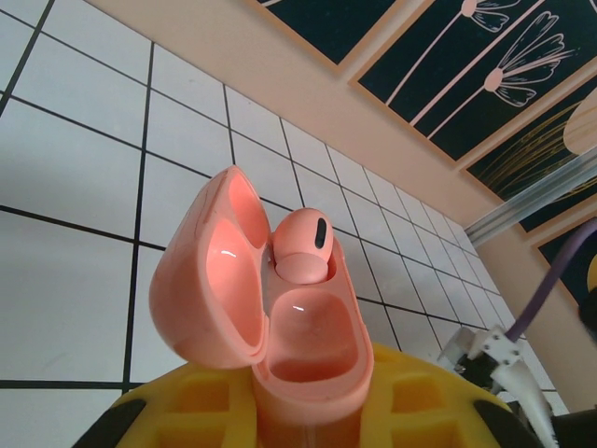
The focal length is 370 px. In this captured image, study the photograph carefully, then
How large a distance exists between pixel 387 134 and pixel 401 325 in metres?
0.340

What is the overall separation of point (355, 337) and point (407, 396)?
0.014 m

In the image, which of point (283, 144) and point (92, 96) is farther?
point (283, 144)

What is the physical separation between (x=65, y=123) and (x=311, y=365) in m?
0.301

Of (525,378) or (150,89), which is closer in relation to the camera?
(525,378)

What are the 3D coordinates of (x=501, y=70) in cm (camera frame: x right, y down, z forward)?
(32.6, -24.8, 58.3)

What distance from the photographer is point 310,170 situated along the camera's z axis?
1.732 feet

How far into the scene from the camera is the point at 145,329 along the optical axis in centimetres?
23.3

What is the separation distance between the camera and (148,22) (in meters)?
0.429

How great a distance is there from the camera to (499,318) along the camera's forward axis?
0.708 m

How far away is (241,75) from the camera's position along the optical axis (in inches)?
19.78

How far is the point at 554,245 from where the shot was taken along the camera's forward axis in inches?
32.30

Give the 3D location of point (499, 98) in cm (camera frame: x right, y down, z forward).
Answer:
(34.8, -21.9, 62.8)

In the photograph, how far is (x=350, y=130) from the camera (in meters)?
0.616

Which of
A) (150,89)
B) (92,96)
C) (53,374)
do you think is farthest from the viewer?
(150,89)

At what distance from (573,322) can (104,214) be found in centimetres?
88.6

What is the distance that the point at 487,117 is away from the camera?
0.655 meters

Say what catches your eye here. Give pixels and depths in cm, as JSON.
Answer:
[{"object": "case", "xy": [279, 326], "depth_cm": 7.4}]
